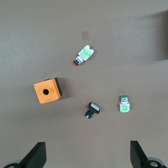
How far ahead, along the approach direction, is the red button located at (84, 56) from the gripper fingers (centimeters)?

About 37.9 cm.

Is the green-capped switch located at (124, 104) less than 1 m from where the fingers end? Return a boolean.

True

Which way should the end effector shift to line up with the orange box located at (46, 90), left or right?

Pretty sure it's left.

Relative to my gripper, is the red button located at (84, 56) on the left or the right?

Left, that's it.

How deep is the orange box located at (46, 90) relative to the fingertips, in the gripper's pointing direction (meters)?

The orange box located at (46, 90) is 0.363 m ahead.

